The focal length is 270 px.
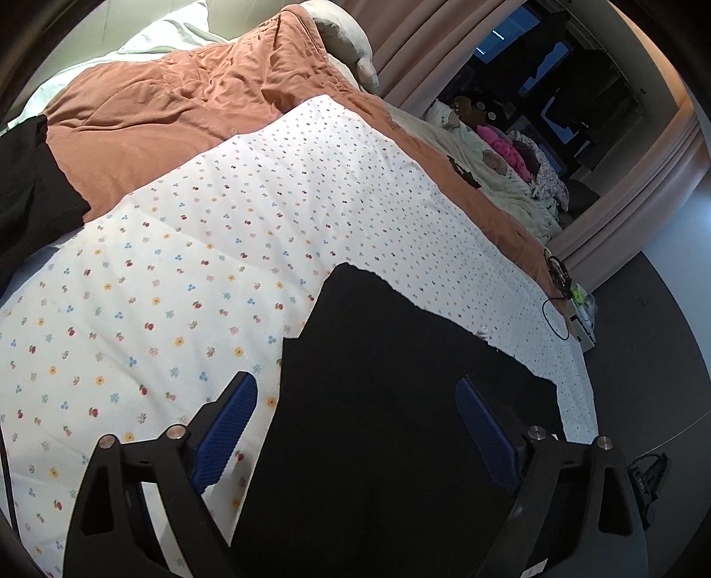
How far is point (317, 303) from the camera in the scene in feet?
0.859

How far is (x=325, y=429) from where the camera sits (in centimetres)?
19.1

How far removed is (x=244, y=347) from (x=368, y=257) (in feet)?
0.706

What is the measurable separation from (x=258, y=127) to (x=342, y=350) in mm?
432

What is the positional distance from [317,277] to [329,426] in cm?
15.4

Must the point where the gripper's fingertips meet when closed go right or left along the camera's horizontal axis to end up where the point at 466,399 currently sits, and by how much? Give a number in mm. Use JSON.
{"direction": "right", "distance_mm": 45}

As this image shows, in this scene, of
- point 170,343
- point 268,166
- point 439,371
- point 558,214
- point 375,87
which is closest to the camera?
point 170,343

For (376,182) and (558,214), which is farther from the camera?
(558,214)

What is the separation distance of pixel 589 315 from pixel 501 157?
1.159 m

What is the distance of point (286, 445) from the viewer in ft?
0.559

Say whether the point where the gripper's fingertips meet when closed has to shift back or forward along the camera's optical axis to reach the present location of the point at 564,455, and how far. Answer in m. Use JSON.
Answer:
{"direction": "back", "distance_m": 0.079}

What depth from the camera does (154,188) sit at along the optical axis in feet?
0.756

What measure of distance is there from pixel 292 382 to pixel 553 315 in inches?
34.29

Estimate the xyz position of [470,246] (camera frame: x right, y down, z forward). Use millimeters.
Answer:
(272, -126, 584)

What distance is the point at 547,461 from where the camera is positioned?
0.052 meters

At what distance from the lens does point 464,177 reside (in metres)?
0.682

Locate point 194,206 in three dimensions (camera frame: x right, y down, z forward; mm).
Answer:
(-172, -102, 249)

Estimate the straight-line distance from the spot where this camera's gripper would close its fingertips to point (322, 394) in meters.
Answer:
0.089

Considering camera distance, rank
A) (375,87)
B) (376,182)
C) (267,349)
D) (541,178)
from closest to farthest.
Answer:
1. (267,349)
2. (376,182)
3. (375,87)
4. (541,178)

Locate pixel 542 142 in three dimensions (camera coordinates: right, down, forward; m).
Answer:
(1.546, -1.294, 1.554)

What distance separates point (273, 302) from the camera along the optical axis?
23.9 centimetres

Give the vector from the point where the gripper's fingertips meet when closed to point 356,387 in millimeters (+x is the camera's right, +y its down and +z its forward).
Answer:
(3, 39, 96)

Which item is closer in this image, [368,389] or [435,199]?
[368,389]

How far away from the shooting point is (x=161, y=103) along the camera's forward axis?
270 millimetres

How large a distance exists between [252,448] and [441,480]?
172 mm

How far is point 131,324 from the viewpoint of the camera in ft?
0.505

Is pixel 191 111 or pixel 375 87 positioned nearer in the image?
pixel 191 111
